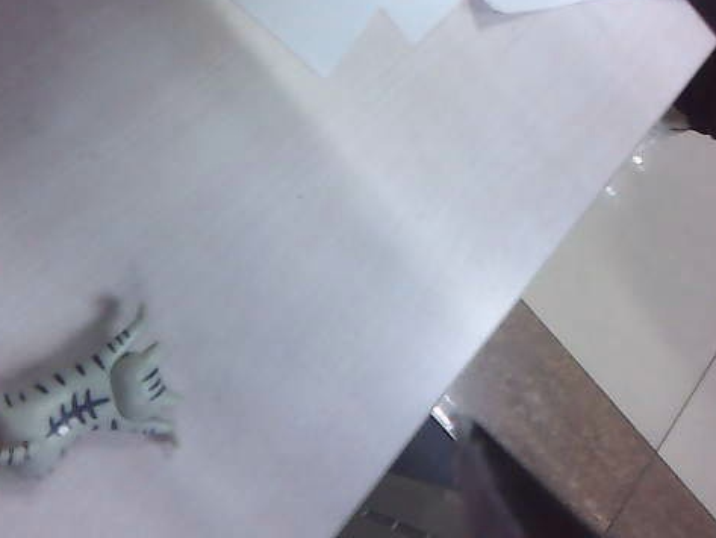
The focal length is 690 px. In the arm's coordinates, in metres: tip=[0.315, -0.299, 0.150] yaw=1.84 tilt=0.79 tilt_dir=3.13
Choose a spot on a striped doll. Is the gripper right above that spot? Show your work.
Striped doll: at (71, 402)
Spot straight below the gripper: (121, 398)
Error right in the image ≈ -0.013 m
Error up in the image ≈ -0.001 m
Image right, in the arm's axes = (cos(yaw), sin(yaw)) = (cos(1.84), sin(1.84)) = (-0.266, 0.964)
Image up, in the arm's axes = (-sin(yaw), cos(yaw)) = (-0.964, -0.266)
Move = error right × image right + error up × image up = -0.013 × (-0.266, 0.964) + (-0.001) × (-0.964, -0.266) = (0.004, -0.012) m
New position = tip + move = (0.315, -0.299) + (0.004, -0.012) = (0.319, -0.311) m
Distance to move = √(0.004² + (-0.012)²) = 0.013 m
Lined up (within 0.02 m)? 0.013 < 0.02, so yes
